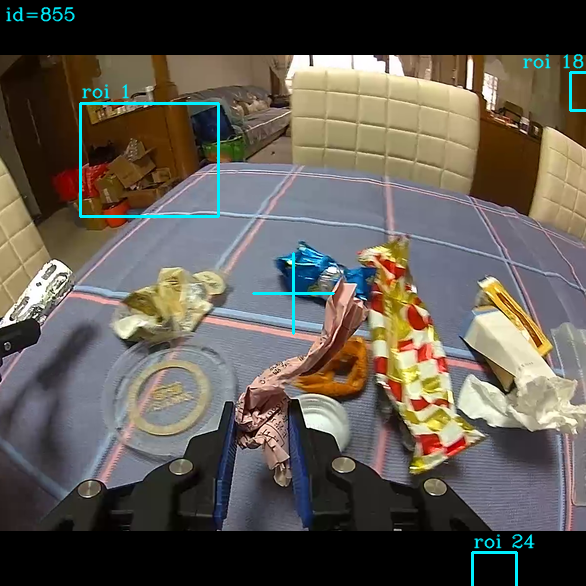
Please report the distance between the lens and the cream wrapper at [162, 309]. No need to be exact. 20 cm
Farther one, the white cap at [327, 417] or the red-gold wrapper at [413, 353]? the red-gold wrapper
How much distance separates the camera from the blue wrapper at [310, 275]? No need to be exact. 23 cm
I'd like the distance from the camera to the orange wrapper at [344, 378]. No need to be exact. 18 cm
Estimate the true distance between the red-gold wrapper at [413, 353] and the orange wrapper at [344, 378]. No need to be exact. 5 cm
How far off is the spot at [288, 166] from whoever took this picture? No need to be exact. 51 cm
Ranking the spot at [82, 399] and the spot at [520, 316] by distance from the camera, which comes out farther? the spot at [520, 316]
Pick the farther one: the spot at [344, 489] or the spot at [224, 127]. the spot at [224, 127]
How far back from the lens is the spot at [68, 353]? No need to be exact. 20 cm
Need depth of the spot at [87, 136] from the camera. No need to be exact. 185 cm
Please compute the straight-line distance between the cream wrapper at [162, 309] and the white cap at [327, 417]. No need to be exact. 13 cm
